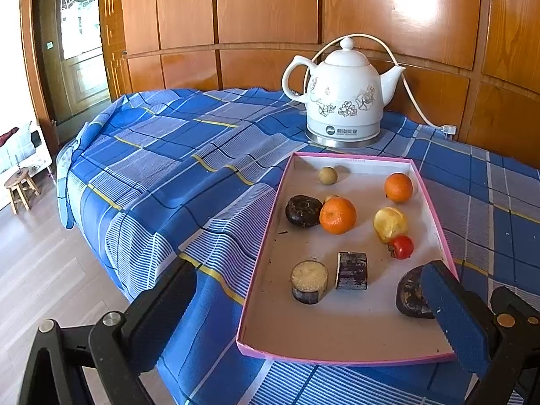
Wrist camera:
Sliding the dark round fruit at column 303, row 212 away from the yellow fruit at column 390, row 223? Push it right or left, as the camera sees it?
A: right
B: left
B
Which side of the yellow fruit at column 390, row 223 would you tap to send it toward the middle of the picture, right or left?
A: right
B: left
A
If the wrist camera were aimed at the cherry tomato at column 401, row 247, which way should it pan to aim at the dark round fruit at column 303, row 212, right or left?
A: right
B: left
B
